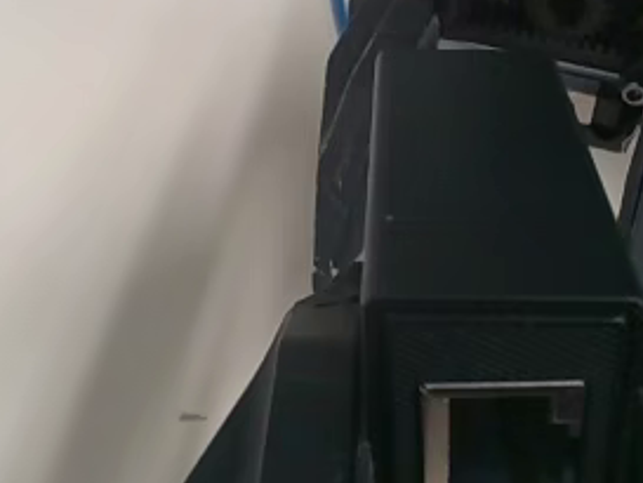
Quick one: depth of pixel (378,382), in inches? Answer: 2.9 inches
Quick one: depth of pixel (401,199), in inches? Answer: 3.5 inches
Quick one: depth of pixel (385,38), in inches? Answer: 6.2 inches
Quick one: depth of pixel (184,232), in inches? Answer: 10.8 inches
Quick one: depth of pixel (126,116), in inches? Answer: 11.8 inches
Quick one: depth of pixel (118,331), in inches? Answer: 9.5 inches
